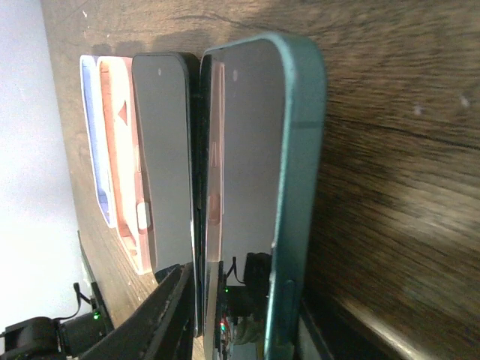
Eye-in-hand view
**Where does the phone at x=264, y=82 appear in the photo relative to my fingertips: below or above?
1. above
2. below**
1

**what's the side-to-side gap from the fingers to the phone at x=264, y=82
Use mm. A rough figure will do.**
5 millimetres to the right

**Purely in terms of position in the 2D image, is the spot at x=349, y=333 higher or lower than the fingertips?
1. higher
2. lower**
2

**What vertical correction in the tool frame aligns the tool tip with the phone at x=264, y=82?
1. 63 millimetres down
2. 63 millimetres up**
2

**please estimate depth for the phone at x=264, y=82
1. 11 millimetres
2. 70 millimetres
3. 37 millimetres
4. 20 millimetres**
2

